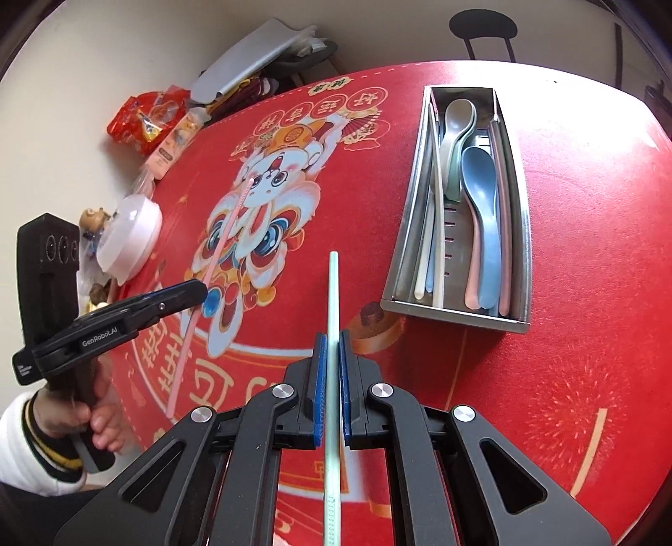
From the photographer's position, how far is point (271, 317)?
0.25 meters

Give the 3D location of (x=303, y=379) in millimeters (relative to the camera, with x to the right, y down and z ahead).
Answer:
(-10, 36, 89)

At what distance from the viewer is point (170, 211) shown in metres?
0.50

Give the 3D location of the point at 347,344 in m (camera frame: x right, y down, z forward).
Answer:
(0.007, 0.027, 0.107)

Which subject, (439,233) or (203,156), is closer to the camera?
(439,233)

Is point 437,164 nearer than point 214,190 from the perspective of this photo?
Yes

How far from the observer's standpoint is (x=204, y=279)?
329mm

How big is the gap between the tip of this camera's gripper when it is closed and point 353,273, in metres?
0.11

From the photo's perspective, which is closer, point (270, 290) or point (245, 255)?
point (270, 290)

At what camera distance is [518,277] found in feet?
0.46

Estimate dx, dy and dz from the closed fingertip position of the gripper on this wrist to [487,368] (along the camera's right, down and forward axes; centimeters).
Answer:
(10.9, 2.6, 2.2)

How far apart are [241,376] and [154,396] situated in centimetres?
19.8

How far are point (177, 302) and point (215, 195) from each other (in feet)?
1.03

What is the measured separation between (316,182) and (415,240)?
0.17 m

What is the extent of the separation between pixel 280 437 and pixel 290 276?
0.673 feet

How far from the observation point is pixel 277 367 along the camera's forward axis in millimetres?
226

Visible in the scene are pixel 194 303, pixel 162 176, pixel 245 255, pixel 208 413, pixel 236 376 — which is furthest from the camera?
pixel 162 176

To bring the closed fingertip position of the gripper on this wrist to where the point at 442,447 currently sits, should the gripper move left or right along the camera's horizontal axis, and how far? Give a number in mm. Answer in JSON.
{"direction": "right", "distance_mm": 32}

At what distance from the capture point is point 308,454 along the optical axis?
17.9 centimetres

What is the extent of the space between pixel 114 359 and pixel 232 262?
1.360 feet

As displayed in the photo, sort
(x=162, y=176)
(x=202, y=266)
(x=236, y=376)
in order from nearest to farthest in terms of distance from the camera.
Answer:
1. (x=236, y=376)
2. (x=202, y=266)
3. (x=162, y=176)

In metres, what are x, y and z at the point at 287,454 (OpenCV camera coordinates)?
(-0.038, 0.152, 0.186)

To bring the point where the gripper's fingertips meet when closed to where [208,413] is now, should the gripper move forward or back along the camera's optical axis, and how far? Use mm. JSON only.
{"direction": "back", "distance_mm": 65}

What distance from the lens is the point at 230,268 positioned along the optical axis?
1.019 feet

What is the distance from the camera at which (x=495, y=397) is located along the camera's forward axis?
140 millimetres

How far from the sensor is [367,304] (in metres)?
0.21

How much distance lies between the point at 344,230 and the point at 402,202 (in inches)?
2.54
